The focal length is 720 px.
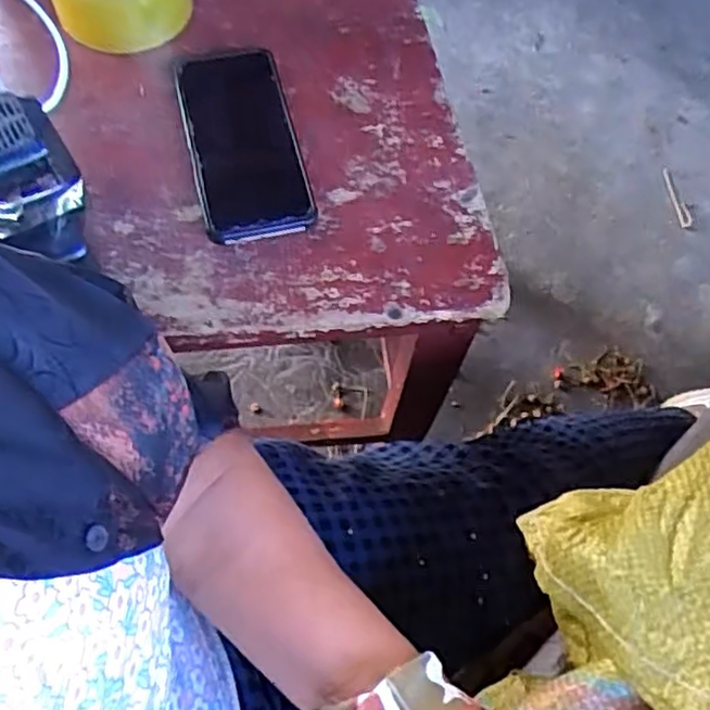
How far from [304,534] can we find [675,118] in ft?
4.923

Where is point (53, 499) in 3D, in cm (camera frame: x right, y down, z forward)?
(-10.6, 5.1, 25.2)

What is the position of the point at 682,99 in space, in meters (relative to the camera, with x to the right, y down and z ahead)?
(0.728, -0.569, 1.599)

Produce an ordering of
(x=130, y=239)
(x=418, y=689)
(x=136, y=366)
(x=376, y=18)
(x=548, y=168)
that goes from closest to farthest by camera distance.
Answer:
(x=418, y=689)
(x=136, y=366)
(x=130, y=239)
(x=376, y=18)
(x=548, y=168)

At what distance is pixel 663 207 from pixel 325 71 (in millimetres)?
951

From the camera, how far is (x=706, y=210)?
52.81 inches

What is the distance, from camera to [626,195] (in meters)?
1.342

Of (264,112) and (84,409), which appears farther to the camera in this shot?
(264,112)

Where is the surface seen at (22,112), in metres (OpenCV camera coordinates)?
(-0.190, -0.139, 0.411)

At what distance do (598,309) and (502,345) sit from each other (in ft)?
0.626

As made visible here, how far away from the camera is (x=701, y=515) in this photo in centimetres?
34.4

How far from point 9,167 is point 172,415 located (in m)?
0.192

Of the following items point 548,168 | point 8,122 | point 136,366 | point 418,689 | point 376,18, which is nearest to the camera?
point 418,689

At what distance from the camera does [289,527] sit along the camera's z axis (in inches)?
13.85

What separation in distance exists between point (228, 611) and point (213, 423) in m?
0.091

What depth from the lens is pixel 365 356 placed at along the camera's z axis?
1.046 metres

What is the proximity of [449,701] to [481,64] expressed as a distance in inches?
63.17

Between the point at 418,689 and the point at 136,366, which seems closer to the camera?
the point at 418,689

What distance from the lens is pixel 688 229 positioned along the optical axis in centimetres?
128.8

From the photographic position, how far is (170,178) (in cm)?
52.4

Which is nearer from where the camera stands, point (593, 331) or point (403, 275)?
point (403, 275)

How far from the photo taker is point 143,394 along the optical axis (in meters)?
0.322

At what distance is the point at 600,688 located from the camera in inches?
13.24
